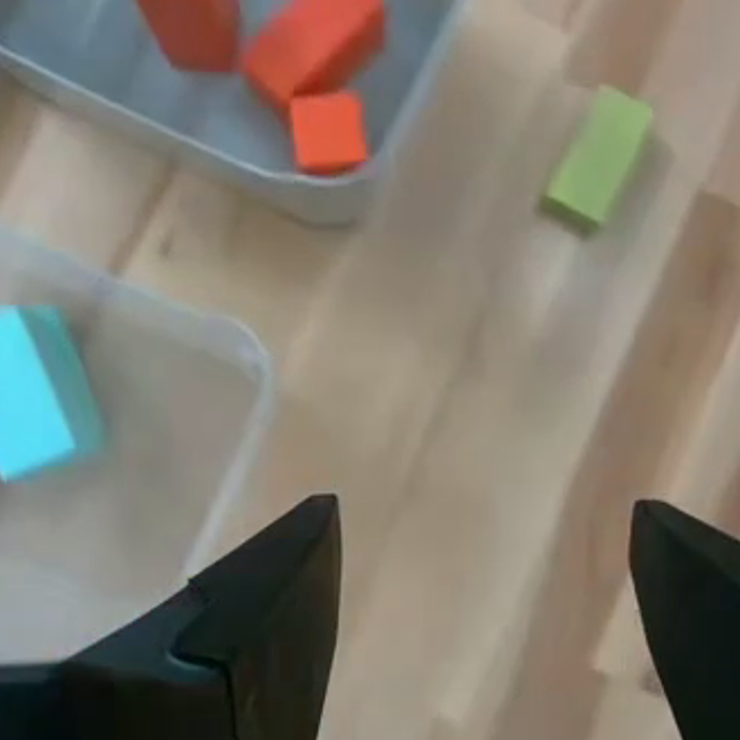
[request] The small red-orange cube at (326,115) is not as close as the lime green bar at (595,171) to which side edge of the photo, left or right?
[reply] right
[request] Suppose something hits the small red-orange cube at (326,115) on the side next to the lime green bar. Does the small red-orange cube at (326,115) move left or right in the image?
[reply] left
